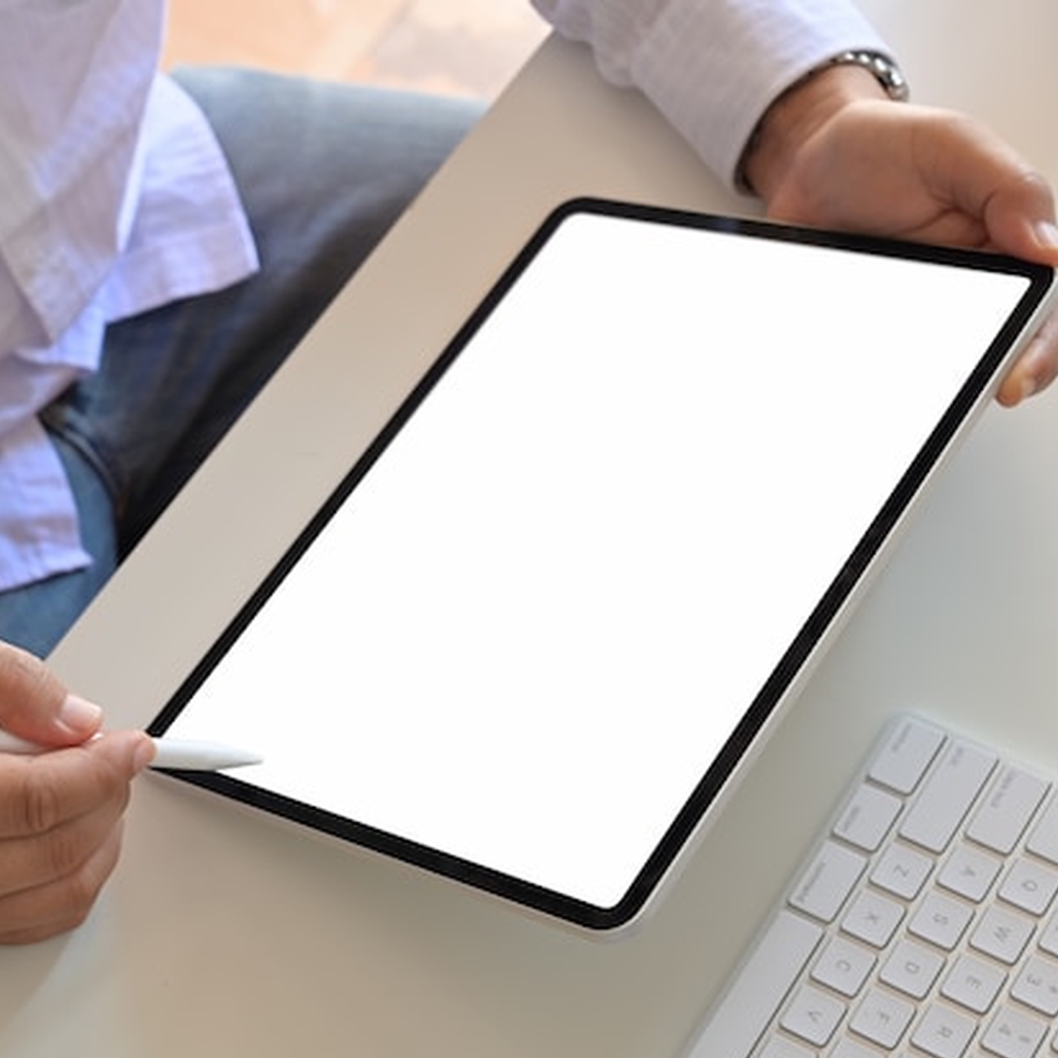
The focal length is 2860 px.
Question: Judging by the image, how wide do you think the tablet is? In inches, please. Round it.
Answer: I'd say 7 inches.

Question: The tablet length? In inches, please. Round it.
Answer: Approximately 11 inches.

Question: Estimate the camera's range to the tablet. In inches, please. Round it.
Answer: That's 35 inches.

